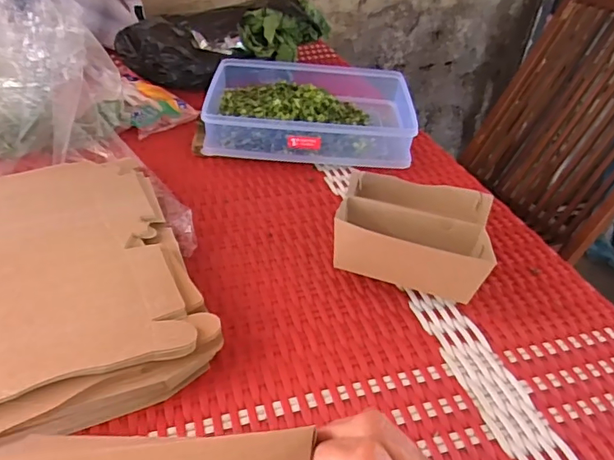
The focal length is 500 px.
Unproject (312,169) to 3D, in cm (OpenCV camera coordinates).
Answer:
(0.7, -7.8, 65.2)

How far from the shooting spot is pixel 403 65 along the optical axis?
1.45m

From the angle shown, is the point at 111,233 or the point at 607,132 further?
the point at 607,132

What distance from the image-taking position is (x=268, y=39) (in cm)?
86.4

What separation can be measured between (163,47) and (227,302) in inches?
19.10

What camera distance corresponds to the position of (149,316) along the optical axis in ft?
1.29

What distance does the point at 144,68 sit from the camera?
2.601 ft

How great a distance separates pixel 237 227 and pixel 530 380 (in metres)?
0.31

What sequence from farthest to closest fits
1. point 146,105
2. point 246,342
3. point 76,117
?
point 146,105 → point 76,117 → point 246,342

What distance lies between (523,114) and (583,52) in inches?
6.95

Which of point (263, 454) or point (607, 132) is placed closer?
point (263, 454)

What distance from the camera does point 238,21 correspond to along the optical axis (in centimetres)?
85.2

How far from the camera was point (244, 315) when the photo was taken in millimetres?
446

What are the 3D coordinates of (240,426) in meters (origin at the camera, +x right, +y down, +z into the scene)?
(-0.049, 0.143, 0.364)

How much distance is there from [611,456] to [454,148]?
4.599 feet

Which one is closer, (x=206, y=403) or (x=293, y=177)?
(x=206, y=403)

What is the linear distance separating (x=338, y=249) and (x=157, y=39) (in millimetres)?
507

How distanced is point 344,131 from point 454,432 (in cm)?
41.1

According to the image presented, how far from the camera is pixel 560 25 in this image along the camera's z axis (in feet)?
3.92

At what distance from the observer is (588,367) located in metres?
0.43

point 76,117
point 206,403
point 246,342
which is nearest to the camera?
point 206,403

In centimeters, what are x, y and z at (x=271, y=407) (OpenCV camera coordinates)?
(-2.7, 13.3, 37.6)

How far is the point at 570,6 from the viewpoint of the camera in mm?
1179
